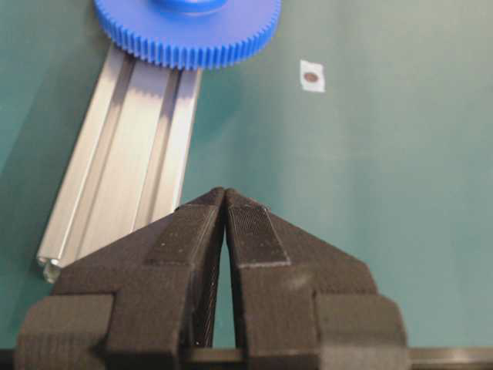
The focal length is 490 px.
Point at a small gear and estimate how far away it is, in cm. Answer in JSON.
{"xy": [175, 34], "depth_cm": 31.6}
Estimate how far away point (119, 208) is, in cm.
27.6
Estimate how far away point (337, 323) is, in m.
0.087
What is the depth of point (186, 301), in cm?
9.3
